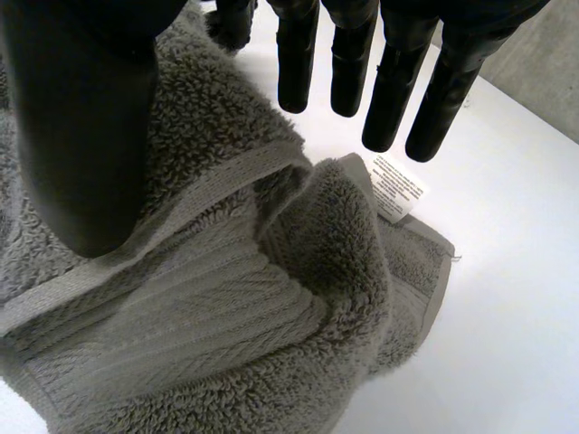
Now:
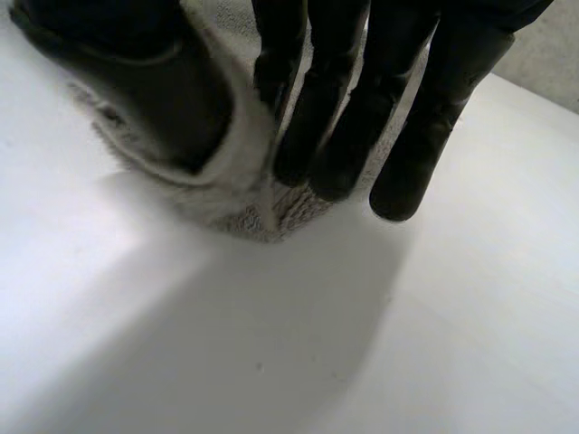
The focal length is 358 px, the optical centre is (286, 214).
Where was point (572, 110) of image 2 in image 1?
out of view
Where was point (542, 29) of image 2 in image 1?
out of view
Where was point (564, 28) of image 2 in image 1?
out of view
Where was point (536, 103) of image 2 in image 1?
out of view
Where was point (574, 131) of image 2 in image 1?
out of view
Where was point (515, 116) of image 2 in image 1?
out of view
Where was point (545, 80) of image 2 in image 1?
out of view
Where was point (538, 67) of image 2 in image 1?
out of view
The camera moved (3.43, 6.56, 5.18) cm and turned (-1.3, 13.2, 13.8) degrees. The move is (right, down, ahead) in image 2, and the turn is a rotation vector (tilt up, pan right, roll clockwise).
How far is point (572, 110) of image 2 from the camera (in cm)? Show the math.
In image 1: out of view, so can't triangulate
Estimated depth ≈ 52.0 cm
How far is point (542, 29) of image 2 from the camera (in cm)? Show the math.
In image 1: out of view, so can't triangulate
Estimated depth ≈ 49.8 cm
